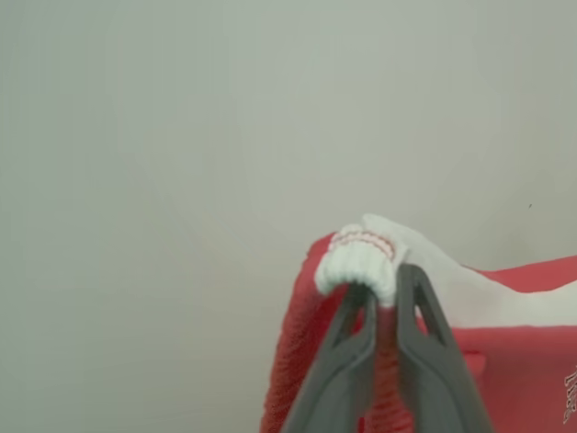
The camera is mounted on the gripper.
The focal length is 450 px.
Given 0.16m, is the pale wall located at (158, 101) nearer the camera than that? True or false?
=> false
How far back from the lens is point (23, 342)? Give it in meters. A rough figure will do.
=> 0.33
What distance is point (328, 219) from the camera at? Give it in meters. A rough figure will do.
=> 0.41
Where along the depth axis is point (129, 140), counting from the camera? Give it in meters. A rough figure will do.
=> 0.33
camera to point (395, 100) distance pls
Give it in meters. A rough figure will do.
=> 0.41
Need depth of point (120, 430) from the camera. Give it in meters. A rough figure will do.
=> 0.38
Looking at this photo, would you say point (368, 92) is nearer to the camera than point (100, 33)? True or false?
=> false
